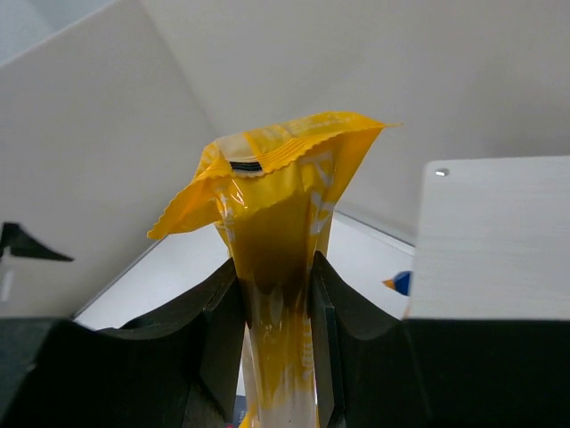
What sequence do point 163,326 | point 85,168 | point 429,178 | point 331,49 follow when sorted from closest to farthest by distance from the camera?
point 163,326 → point 429,178 → point 331,49 → point 85,168

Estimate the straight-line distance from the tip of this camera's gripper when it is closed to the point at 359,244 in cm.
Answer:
67.6

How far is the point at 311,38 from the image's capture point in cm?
54.3

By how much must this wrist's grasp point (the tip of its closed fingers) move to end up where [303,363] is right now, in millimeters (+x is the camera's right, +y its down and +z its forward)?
(10, 36, -24)

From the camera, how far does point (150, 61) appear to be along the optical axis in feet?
2.922

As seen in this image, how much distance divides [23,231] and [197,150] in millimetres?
682

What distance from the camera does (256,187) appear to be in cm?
10.3

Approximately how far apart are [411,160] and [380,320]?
557 mm

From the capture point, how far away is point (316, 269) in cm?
11.6

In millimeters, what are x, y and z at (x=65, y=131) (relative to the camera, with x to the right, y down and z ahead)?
(-536, -188, 816)

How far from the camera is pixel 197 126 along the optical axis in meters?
1.047

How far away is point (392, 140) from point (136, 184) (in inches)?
28.60

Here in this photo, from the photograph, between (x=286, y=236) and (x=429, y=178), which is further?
(x=429, y=178)

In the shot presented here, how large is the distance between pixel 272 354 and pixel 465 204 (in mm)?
297

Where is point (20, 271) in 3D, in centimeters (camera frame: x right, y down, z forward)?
(-67.5, 14.9, 85.7)

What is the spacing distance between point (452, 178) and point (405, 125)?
191 millimetres

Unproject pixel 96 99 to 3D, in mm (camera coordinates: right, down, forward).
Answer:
(-474, -271, 837)

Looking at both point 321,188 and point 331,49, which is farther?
point 331,49

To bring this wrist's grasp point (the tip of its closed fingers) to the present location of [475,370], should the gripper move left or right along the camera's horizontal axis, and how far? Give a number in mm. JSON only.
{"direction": "right", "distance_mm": 22}

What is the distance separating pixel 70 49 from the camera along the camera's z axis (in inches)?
30.20

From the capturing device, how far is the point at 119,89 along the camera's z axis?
2.832ft

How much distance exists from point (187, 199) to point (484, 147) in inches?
18.53

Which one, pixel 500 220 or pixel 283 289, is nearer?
pixel 283 289

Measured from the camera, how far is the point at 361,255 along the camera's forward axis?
0.782 m

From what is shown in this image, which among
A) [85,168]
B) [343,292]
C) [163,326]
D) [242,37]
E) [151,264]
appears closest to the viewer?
[163,326]

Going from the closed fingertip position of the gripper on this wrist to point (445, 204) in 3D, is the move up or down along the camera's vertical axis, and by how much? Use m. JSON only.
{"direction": "up", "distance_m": 0.026}

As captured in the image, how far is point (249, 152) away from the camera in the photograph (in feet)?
0.367
